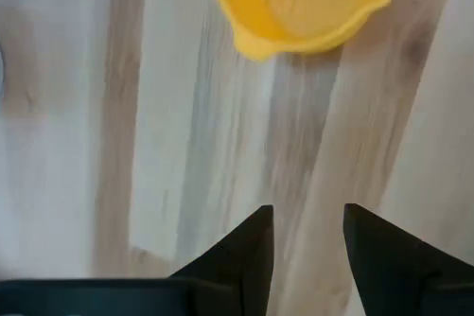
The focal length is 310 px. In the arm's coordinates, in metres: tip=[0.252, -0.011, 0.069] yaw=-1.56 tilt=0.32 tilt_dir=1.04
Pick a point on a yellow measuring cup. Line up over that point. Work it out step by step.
Yellow measuring cup: pixel (283, 21)
Going straight down, the gripper lands at: (332, 172)
Error right in the image: about -0.029 m
Error up in the image: about 0.086 m
Image right, in the arm's axes = (cos(yaw), sin(yaw)) = (cos(-1.56), sin(-1.56)) = (0.011, -1.000)
Image up, in the arm's axes = (-sin(yaw), cos(yaw)) = (1.000, 0.011)
Move = error right * image right + error up * image up = -0.029 * (0.011, -1.000) + 0.086 * (1.000, 0.011) = (0.086, 0.030) m
Goal = tip + move = (0.252, -0.011) + (0.086, 0.030) = (0.338, 0.019) m
Distance to move = sqrt(0.086^2 + 0.030^2) = 0.091 m
Lined up before the move (within 0.02 m)? 0.091 >= 0.02, so no
